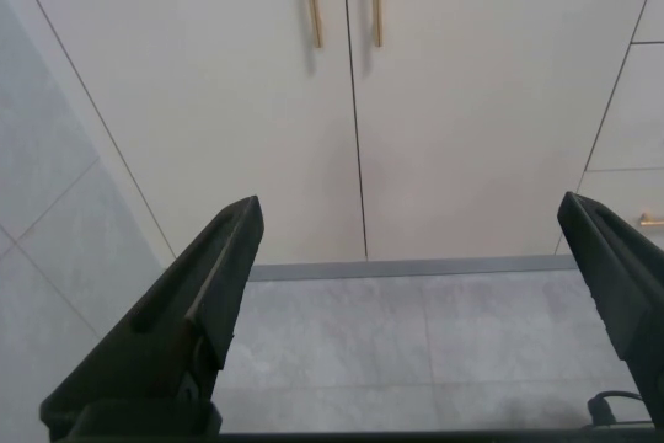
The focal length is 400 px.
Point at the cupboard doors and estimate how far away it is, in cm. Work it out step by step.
Pixel: (485, 123)
Opposite edges: (359, 129), (596, 129)
Apparent size = 596 - 359 = 237 px
True size ≈ 39.1 cm
Distance = focal length * true size / apparent size = 400 * 39.1 / 237 = 66.0 cm
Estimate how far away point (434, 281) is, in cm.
97.3
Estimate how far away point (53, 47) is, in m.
0.53
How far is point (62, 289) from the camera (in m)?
0.57
